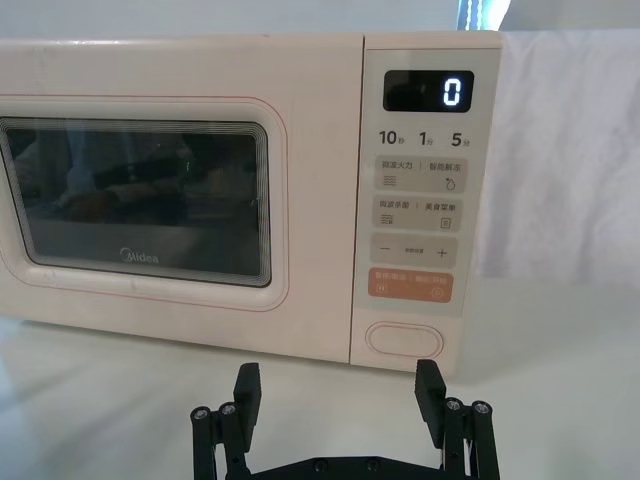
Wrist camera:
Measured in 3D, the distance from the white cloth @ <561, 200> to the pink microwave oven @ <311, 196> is 17 inches.
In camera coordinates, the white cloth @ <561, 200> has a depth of 21 inches.
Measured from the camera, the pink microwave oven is 11 inches away.
